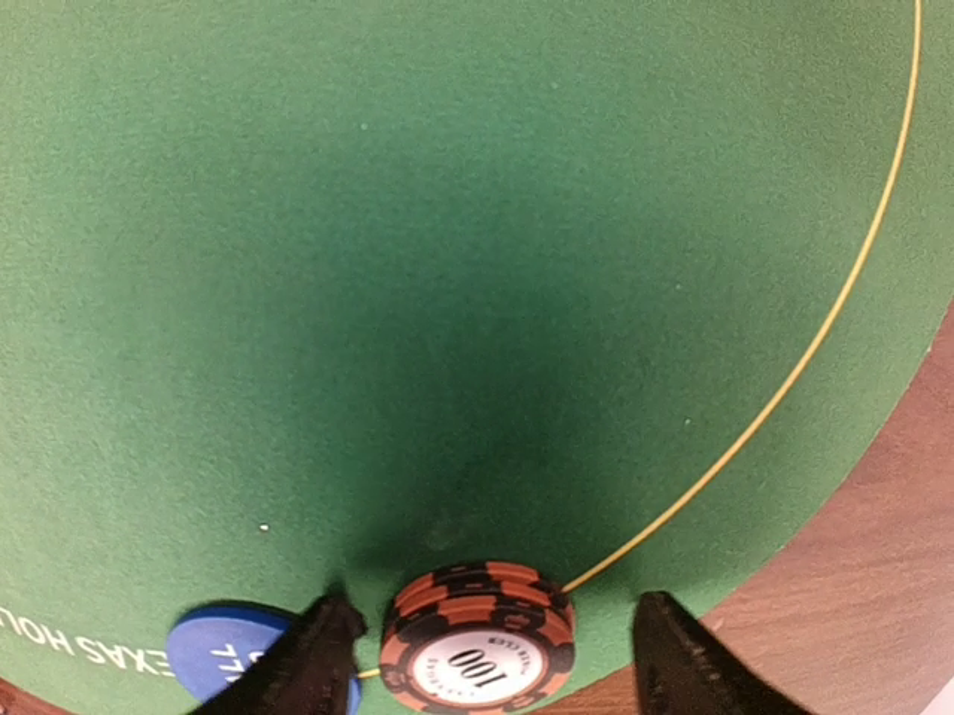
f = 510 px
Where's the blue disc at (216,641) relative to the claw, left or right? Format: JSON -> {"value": "left"}
